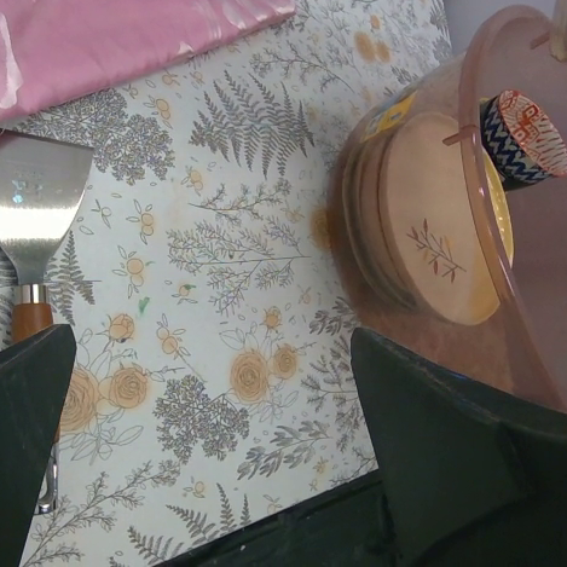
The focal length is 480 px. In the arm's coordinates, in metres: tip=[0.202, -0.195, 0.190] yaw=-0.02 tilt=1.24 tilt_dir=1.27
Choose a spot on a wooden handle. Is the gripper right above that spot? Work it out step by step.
Wooden handle: pixel (33, 318)
Spot straight below the gripper: (29, 369)
Error right in the image ≈ -0.008 m
Error up in the image ≈ 0.026 m
Image right, in the arm's axes = (cos(yaw), sin(yaw)) = (cos(-0.02), sin(-0.02)) = (1.000, -0.020)
Image up, in the arm's axes = (-sin(yaw), cos(yaw)) = (0.020, 1.000)
Move = error right * image right + error up * image up = -0.008 * (1.000, -0.020) + 0.026 * (0.020, 1.000) = (-0.007, 0.026) m
Goal = tip + move = (0.202, -0.195) + (-0.007, 0.026) = (0.195, -0.169) m
Distance to move = sqrt((-0.007)^2 + 0.026^2) = 0.027 m
Lined up (within 0.02 m)? 0.027 >= 0.02, so no
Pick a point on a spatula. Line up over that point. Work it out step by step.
Spatula: pixel (24, 180)
Spot straight below the gripper: (29, 369)
Error right in the image ≈ -0.017 m
Error up in the image ≈ 0.113 m
Image right, in the arm's axes = (cos(yaw), sin(yaw)) = (cos(-0.02), sin(-0.02)) = (1.000, -0.020)
Image up, in the arm's axes = (-sin(yaw), cos(yaw)) = (0.020, 1.000)
Move = error right * image right + error up * image up = -0.017 * (1.000, -0.020) + 0.113 * (0.020, 1.000) = (-0.015, 0.113) m
Goal = tip + move = (0.202, -0.195) + (-0.015, 0.113) = (0.187, -0.082) m
Distance to move = sqrt((-0.015)^2 + 0.113^2) = 0.114 m
Lined up already (within 0.02 m)? 0.114 >= 0.02, so no
